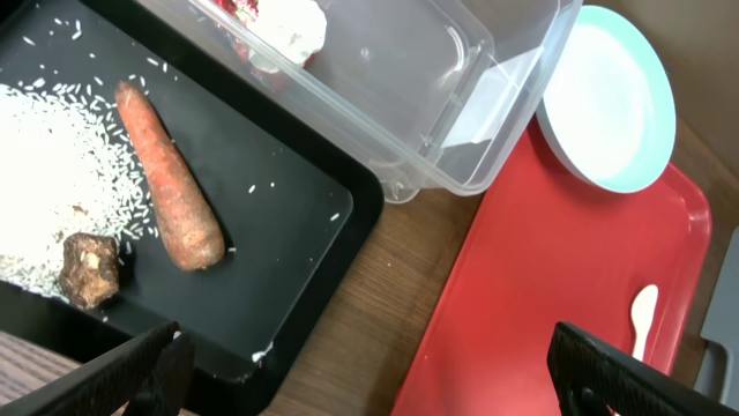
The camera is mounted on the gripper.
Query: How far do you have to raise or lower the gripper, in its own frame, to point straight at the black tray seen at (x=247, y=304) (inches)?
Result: Down: 4.3 inches.
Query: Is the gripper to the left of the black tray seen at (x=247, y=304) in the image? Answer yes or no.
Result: No.
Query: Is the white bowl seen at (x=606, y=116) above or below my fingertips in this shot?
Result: Above.
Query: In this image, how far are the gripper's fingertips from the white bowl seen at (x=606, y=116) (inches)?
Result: 15.9 inches.
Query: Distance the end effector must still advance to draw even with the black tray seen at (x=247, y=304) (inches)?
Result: 5.6 inches.
